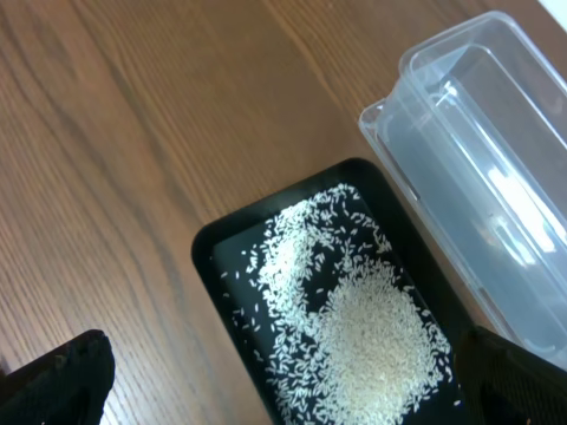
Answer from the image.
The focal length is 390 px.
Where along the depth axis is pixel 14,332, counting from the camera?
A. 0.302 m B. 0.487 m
A.
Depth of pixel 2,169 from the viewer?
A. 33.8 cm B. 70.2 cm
A.
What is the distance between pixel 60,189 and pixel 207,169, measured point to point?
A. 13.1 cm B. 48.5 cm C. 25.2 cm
A.
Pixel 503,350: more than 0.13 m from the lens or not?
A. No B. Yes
A.
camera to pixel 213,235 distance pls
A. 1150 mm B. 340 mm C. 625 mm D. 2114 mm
B.
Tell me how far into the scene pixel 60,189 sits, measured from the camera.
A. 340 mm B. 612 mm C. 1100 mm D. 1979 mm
A.
